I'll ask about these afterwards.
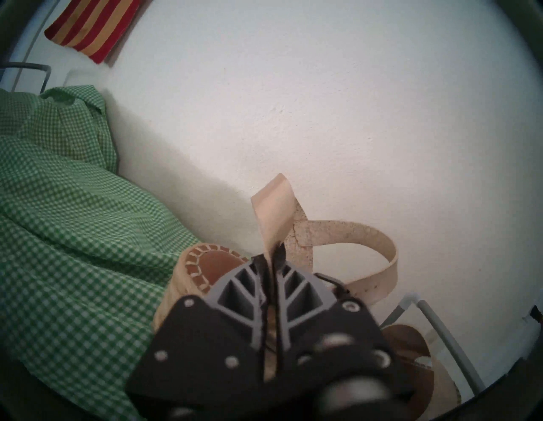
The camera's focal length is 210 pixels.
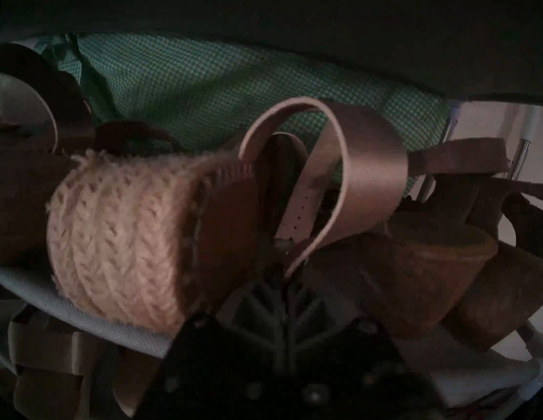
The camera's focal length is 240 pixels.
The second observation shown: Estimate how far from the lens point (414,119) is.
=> 27.0 cm
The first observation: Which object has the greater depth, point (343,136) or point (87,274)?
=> Point (343,136)
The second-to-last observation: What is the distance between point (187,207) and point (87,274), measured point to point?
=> 22.6 cm
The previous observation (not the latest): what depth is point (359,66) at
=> 27.6 cm
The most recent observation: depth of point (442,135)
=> 28.3 cm
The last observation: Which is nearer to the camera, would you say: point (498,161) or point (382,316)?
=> Point (498,161)
